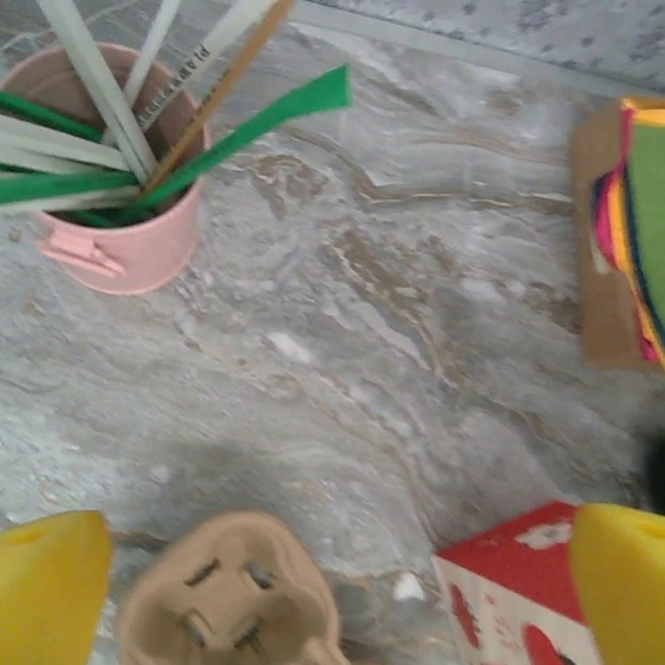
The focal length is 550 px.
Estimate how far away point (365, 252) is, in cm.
39.6
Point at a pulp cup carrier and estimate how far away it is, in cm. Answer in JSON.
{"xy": [226, 596], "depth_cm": 32.3}
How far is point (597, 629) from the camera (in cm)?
8.6
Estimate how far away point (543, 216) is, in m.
0.45
